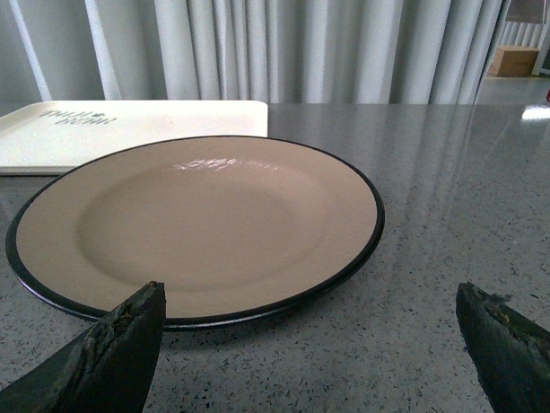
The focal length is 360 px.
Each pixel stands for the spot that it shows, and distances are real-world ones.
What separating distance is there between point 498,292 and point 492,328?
171 mm

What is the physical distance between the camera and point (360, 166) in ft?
1.336

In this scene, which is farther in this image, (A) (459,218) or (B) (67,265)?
(A) (459,218)

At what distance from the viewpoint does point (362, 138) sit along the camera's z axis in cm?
49.8

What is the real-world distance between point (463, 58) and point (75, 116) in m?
0.651

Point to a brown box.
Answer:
[517, 59]

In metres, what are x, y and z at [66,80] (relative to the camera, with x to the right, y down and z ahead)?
(-0.378, -0.229, 0.647)

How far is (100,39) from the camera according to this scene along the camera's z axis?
0.591 metres

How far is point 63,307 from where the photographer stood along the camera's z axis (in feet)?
0.481

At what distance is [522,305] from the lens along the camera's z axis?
0.708 feet

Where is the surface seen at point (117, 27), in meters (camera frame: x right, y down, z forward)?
(-0.263, -0.299, 0.595)

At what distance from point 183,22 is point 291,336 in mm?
560

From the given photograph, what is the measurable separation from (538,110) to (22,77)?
94.1cm

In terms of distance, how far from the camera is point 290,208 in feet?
0.899

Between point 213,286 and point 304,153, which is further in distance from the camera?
point 304,153

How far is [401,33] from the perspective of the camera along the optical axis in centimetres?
62.8

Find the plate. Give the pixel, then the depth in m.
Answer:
[202,217], 0.276 m

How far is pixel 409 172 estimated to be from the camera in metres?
0.392

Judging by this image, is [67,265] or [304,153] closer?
[67,265]
